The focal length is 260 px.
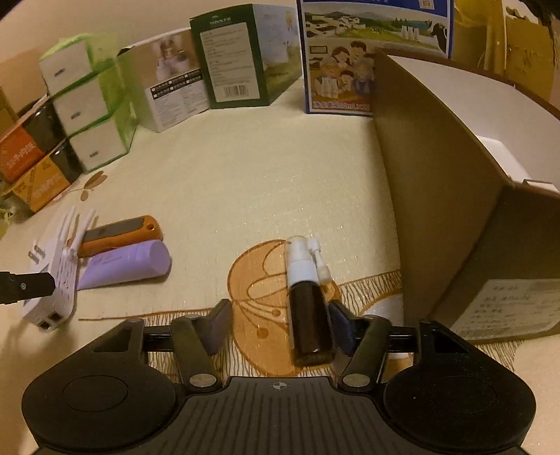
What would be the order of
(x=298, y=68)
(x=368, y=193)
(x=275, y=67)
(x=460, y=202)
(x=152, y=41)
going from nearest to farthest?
(x=460, y=202) → (x=368, y=193) → (x=152, y=41) → (x=275, y=67) → (x=298, y=68)

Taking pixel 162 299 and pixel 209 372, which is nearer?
pixel 209 372

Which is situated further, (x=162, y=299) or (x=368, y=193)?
(x=368, y=193)

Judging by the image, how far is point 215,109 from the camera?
1.523ft

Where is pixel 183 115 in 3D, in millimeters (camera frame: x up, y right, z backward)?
(247, -187, -444)

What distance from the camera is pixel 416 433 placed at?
0.120 feet

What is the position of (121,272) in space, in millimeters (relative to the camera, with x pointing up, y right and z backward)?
(-24, -127, -182)

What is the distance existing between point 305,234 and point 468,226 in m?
0.145

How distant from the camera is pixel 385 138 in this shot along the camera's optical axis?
25.1cm

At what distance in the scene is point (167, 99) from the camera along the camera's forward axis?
1.313 feet

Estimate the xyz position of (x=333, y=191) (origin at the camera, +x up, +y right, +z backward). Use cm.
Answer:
(4.8, 5.1, -24.4)

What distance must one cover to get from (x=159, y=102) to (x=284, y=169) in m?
0.306

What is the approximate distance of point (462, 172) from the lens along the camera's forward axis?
0.078m

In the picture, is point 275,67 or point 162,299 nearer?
point 162,299

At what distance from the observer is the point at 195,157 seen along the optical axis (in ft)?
1.080

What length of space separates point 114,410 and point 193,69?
1.732ft

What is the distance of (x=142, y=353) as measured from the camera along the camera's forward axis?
0.067m

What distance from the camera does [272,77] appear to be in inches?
16.59

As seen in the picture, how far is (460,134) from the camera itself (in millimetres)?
76

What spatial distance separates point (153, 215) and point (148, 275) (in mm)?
97

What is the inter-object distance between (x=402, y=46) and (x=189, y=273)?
39.2 cm

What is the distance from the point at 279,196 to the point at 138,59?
1.210 ft

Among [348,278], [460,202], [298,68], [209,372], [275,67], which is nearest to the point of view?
[209,372]
